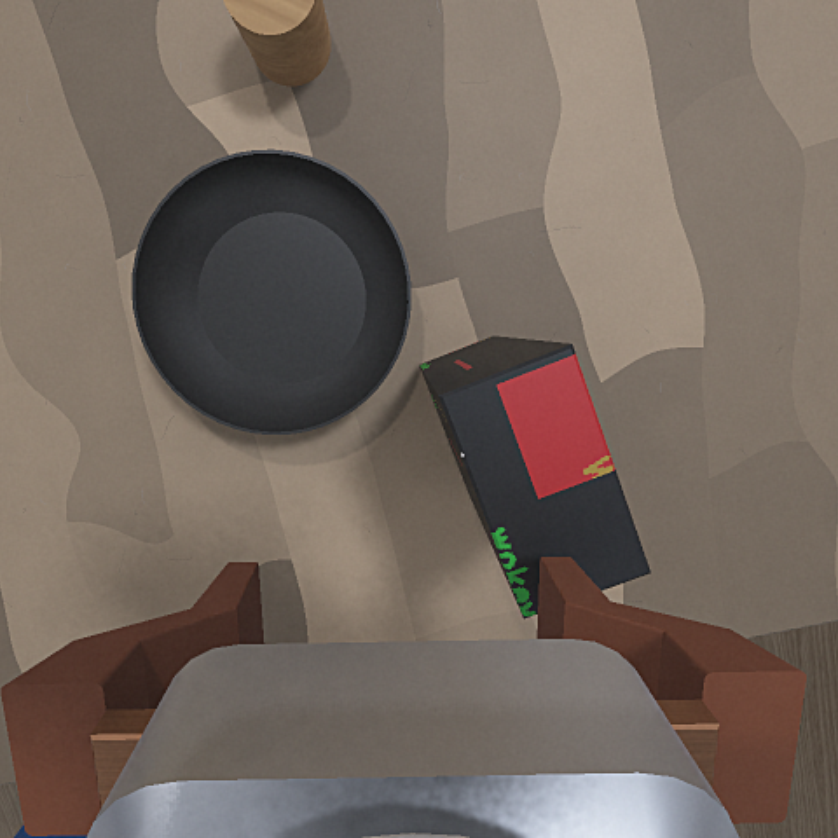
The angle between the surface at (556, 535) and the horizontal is 0 deg.
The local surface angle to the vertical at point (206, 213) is 48 deg.
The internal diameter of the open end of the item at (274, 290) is 9.9 centimetres.
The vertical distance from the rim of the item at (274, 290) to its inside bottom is 2.0 centimetres.
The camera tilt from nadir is 9 deg.
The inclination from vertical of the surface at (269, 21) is 90 deg.
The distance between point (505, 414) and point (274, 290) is 13.3 centimetres.
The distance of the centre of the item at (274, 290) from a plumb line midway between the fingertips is 8.5 centimetres.
